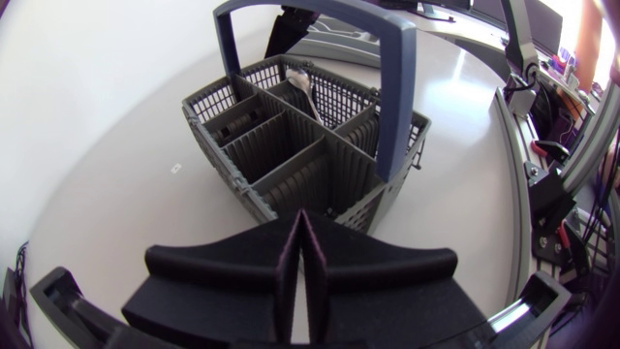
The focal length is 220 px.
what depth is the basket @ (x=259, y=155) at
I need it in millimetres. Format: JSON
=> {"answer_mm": 218}
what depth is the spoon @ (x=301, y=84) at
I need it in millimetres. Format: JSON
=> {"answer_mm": 247}
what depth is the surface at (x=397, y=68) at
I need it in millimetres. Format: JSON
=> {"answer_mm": 97}
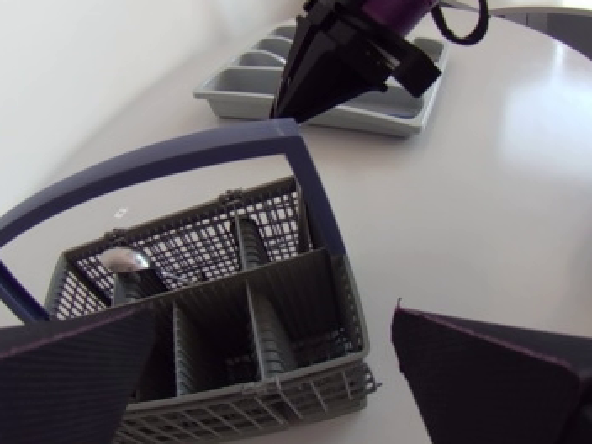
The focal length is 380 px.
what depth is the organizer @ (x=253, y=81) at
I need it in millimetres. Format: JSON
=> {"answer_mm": 602}
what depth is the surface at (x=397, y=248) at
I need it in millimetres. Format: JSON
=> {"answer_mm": 364}
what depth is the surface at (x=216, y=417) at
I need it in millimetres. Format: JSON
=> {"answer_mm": 207}
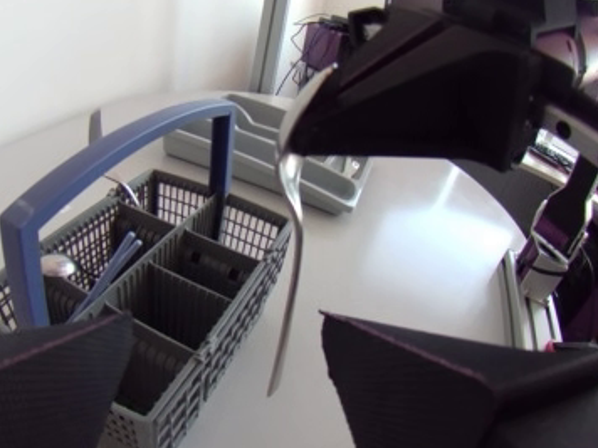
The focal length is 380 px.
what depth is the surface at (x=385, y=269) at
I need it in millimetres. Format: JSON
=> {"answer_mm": 507}
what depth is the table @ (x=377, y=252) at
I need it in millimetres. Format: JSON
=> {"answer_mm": 537}
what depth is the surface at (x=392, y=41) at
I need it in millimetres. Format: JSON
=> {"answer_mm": 126}
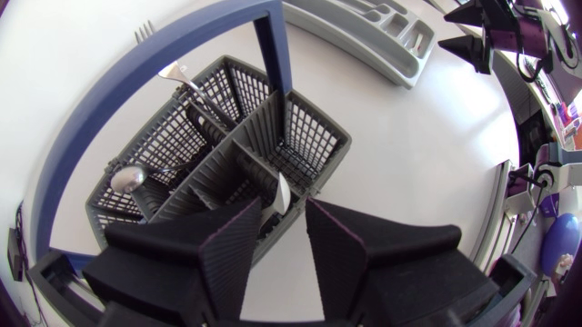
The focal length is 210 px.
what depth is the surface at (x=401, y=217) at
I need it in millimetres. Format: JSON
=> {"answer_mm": 235}
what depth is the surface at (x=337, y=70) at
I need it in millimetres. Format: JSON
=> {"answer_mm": 330}
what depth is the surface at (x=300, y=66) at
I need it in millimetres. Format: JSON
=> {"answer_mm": 333}
